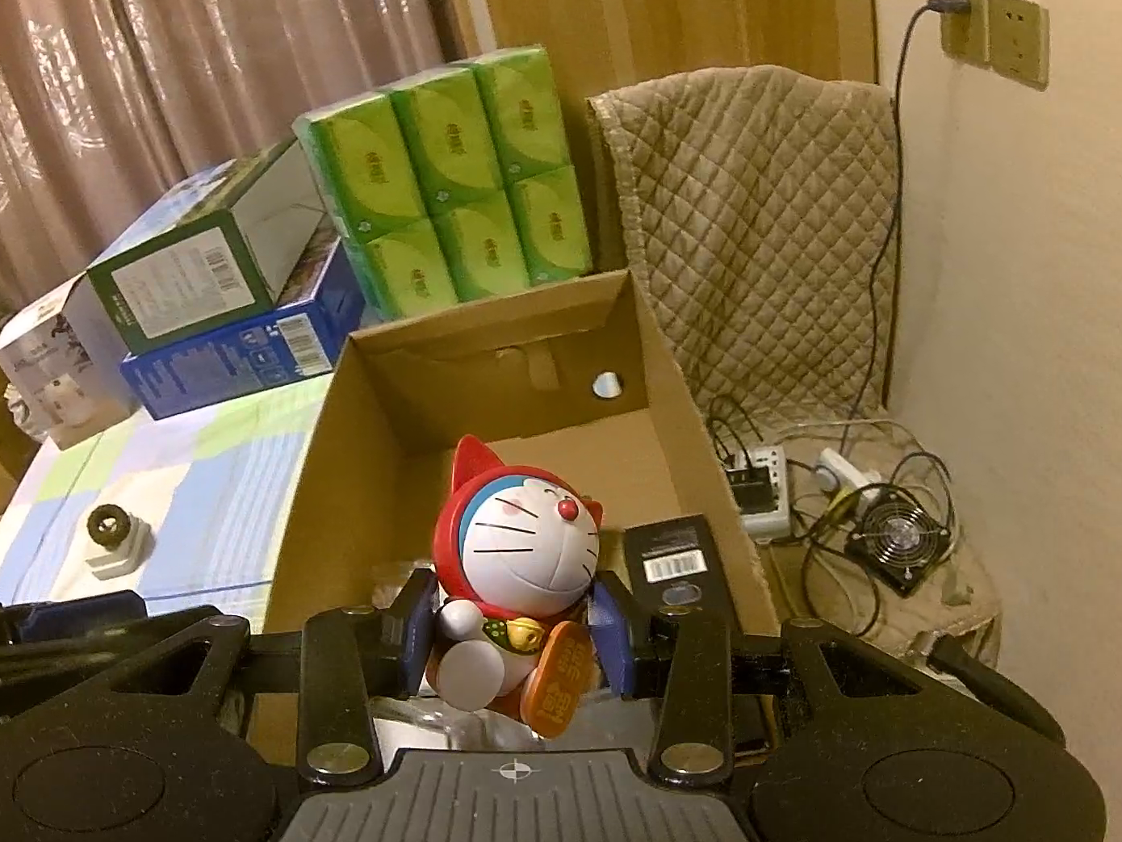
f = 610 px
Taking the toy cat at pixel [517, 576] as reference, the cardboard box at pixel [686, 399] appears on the right side in the photo.
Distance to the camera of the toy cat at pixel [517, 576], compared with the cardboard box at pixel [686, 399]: closer.
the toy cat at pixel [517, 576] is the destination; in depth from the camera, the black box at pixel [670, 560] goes closer
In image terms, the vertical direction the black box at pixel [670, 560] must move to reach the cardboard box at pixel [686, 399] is up.
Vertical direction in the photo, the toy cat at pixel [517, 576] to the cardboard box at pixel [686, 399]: up.
